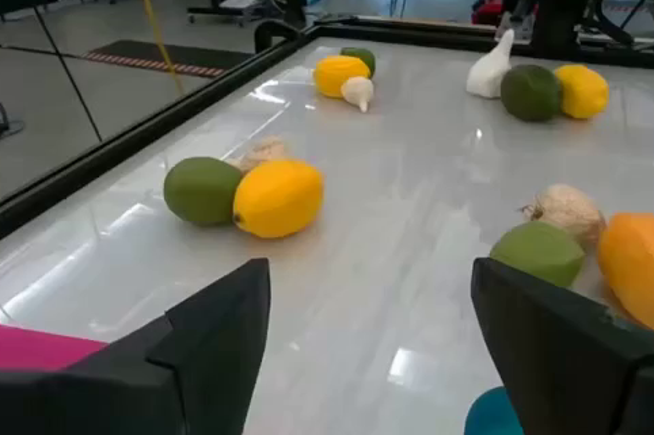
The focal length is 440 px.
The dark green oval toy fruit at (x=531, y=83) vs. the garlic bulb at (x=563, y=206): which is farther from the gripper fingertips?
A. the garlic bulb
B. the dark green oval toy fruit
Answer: B
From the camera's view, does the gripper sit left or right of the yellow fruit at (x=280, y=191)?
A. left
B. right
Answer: B
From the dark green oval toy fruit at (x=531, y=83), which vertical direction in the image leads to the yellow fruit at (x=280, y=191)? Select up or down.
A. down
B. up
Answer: A
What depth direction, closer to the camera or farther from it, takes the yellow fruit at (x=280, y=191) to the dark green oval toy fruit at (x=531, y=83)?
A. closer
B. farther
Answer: B
